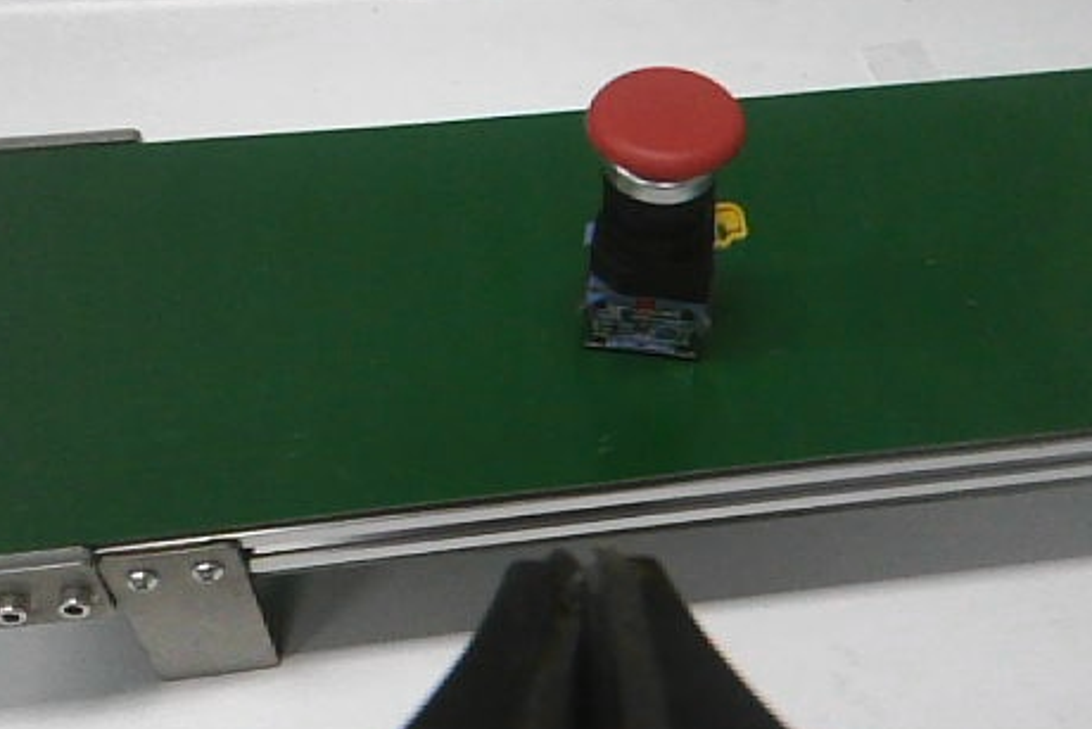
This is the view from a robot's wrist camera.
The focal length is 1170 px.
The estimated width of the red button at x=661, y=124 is 1.5 inches.
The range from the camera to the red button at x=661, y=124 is 11.4 inches.
